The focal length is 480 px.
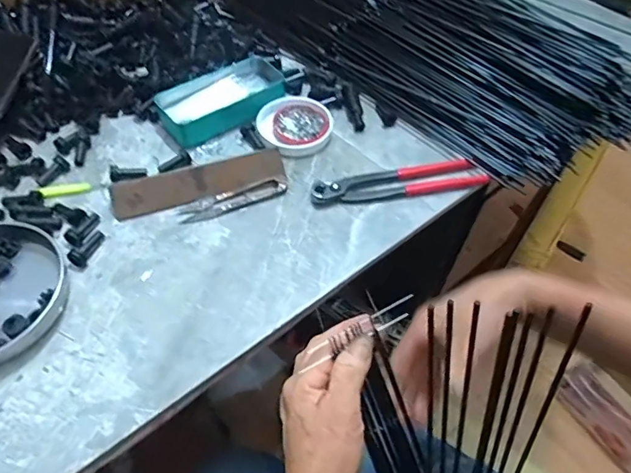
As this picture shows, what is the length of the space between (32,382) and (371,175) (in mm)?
376

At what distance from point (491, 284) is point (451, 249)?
0.702 metres

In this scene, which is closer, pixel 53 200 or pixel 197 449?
pixel 53 200

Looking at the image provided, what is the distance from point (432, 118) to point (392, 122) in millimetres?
50

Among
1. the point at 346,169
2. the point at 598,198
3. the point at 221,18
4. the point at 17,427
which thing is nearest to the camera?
the point at 17,427

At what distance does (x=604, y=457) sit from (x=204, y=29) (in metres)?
1.317

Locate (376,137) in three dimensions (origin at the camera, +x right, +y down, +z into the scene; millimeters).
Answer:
(77, -124, 603)

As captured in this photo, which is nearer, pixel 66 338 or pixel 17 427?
pixel 17 427

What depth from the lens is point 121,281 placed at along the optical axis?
0.457 m

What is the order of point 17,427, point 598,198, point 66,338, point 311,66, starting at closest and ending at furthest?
point 17,427, point 66,338, point 311,66, point 598,198

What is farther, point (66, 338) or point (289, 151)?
point (289, 151)

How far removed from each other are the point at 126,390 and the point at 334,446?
18.5 centimetres

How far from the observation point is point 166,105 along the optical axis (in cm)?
58.0

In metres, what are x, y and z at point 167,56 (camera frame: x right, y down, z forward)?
(-0.205, -0.250, 0.667)

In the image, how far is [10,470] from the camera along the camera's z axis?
0.355m

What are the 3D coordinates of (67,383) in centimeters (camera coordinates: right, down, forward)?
(-20.2, 12.0, 39.4)

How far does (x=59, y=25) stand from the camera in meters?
0.670

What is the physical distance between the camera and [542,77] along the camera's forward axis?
1.916 ft

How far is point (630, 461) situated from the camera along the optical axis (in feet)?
3.646

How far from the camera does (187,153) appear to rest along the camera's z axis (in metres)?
0.541

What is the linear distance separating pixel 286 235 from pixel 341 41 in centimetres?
32.0

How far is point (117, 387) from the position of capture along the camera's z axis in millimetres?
392

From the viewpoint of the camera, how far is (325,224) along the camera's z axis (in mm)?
505
